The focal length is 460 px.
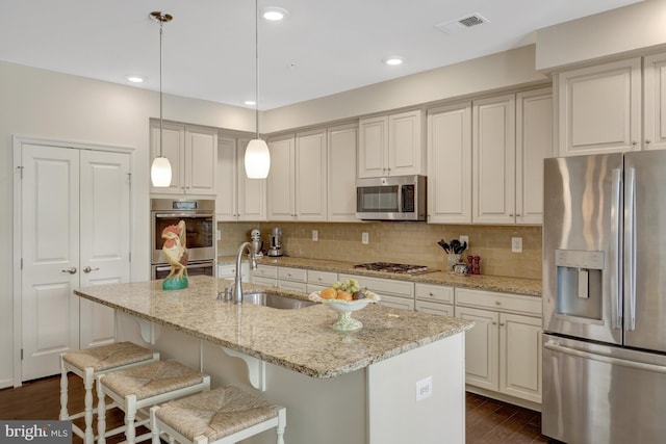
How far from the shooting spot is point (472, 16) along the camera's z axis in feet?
9.36

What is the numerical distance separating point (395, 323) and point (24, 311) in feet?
11.0

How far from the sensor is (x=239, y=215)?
552 centimetres

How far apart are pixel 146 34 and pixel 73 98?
1.39 m

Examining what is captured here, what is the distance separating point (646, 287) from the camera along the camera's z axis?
8.12 feet

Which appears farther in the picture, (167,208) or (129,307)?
(167,208)

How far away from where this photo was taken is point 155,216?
467 centimetres

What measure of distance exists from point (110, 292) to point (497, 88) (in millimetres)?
3200

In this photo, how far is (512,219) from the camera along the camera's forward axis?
11.9ft

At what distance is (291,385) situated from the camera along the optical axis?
206cm

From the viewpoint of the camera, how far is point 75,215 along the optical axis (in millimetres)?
4125

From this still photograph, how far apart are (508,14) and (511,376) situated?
2473mm

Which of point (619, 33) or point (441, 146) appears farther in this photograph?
point (441, 146)

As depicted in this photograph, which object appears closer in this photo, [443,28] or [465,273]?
[443,28]

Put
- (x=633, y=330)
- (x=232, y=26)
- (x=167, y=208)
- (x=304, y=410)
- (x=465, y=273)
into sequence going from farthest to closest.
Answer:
(x=167, y=208) → (x=465, y=273) → (x=232, y=26) → (x=633, y=330) → (x=304, y=410)

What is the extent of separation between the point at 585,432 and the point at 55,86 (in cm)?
475

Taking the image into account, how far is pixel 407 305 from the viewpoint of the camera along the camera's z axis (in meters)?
3.89

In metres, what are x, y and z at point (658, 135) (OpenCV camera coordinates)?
(1.87, -0.50, 2.65)

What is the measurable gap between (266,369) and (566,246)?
1.87 meters

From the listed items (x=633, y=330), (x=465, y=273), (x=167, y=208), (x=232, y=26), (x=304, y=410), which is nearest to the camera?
(x=304, y=410)

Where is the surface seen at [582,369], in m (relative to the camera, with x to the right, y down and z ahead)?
(1.46, 0.87, 2.70)

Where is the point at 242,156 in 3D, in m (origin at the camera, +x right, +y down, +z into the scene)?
(-1.10, -0.80, 5.64)

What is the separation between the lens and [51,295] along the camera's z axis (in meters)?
4.01
